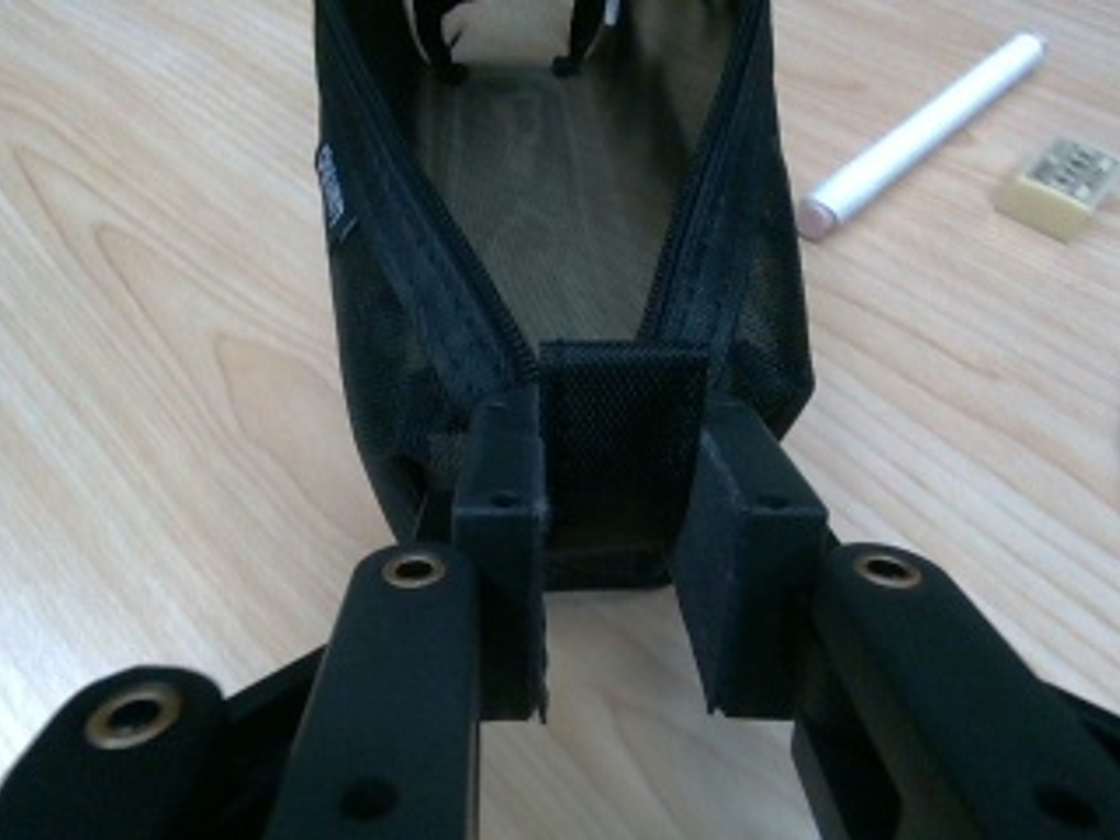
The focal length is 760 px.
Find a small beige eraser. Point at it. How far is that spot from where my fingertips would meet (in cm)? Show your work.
Where the fingertips would meet: pixel (590, 463), depth ≈ 11.2 cm
Small beige eraser: pixel (1058, 187), depth ≈ 21.6 cm
Forward = object depth - fingertip depth = 21.6 - 11.2 = 10.4 cm
Right of the fingertips ≈ 14.2 cm
Down from the fingertips ≈ -7.3 cm
Straight-line distance = √(forward² + right² + down²) = √(10.4² + 14.2² + (-7.3)²) = 19.1 cm
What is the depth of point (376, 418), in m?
0.10
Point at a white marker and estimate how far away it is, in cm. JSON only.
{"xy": [911, 141], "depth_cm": 23.0}
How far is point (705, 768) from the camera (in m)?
0.13
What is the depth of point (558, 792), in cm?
13.0
